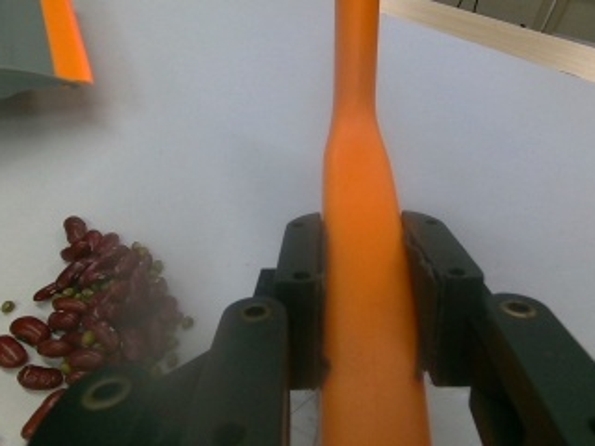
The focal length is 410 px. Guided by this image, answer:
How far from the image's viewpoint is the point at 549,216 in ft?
0.641

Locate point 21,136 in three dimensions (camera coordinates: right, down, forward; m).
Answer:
(-0.156, -0.049, 0.239)

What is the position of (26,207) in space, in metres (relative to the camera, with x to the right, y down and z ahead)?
(-0.132, -0.008, 0.205)

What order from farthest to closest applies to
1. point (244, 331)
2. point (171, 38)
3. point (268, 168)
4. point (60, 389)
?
point (171, 38) > point (268, 168) > point (60, 389) > point (244, 331)

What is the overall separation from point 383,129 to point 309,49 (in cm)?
10.2

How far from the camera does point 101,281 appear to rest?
6.81 inches

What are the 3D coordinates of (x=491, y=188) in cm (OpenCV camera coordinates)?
(10.4, -1.8, 20.8)

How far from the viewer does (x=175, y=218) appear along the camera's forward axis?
0.199 metres

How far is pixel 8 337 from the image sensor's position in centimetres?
16.1

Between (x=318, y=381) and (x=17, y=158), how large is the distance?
22.4 cm

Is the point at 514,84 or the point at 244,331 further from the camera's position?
the point at 514,84

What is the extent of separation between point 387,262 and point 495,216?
0.426 ft

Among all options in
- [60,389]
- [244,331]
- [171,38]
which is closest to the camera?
[244,331]

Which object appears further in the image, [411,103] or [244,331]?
[411,103]

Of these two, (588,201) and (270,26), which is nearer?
(588,201)

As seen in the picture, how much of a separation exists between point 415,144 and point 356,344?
0.175 meters

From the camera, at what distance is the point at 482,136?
0.234 m

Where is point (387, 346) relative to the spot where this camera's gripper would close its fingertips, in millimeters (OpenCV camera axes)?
(2, 19, -31)

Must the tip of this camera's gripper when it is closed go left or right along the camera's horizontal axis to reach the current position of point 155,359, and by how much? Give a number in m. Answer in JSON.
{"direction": "left", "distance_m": 0.069}

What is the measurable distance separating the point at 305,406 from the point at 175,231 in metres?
0.102

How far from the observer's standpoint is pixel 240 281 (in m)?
0.176

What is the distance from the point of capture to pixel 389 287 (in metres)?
0.089

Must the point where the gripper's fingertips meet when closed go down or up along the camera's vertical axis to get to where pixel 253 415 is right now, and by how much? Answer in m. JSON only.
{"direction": "down", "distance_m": 0.017}

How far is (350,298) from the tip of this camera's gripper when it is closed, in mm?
26

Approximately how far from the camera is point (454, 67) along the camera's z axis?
0.282m

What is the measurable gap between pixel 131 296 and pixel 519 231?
0.179 meters

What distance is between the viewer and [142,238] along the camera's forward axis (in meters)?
0.192
